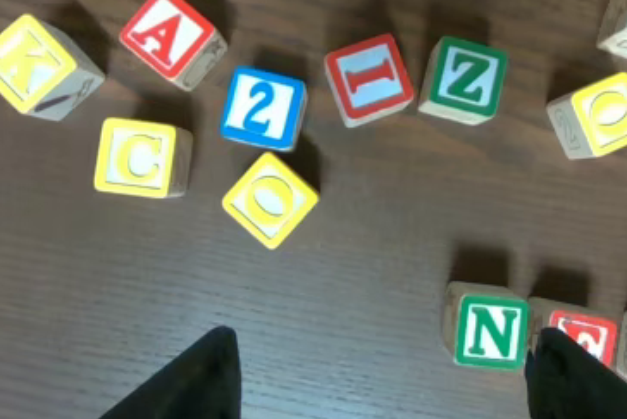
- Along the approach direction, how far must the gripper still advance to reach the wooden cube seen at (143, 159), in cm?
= 13.3
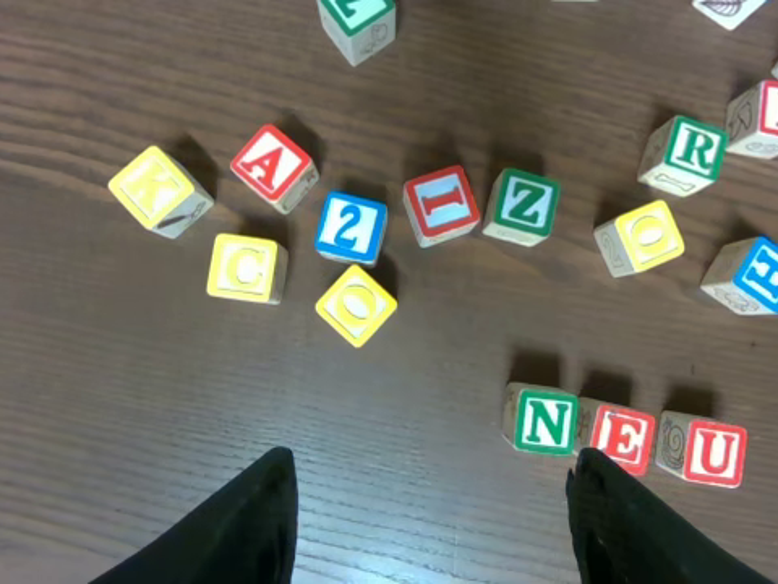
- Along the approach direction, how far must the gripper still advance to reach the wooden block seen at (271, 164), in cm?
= 18.5
